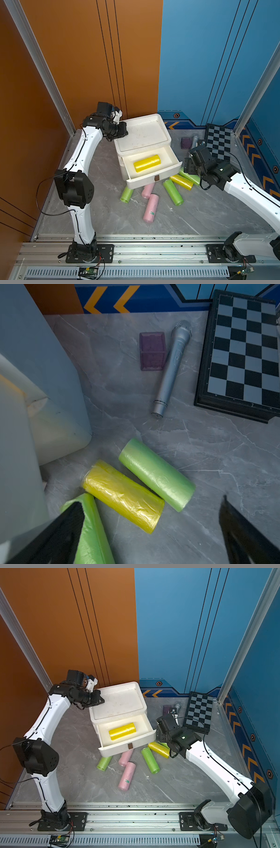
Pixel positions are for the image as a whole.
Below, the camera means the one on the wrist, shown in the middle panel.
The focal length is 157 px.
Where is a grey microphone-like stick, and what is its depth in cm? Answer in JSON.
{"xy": [172, 366], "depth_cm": 33.9}
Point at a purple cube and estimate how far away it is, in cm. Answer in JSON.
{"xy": [152, 350], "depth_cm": 32.8}
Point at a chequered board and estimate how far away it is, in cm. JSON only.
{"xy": [243, 354], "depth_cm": 34.6}
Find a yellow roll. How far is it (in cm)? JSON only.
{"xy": [124, 494], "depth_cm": 24.2}
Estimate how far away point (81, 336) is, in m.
0.41
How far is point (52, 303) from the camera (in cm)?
42.6
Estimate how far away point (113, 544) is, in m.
0.26
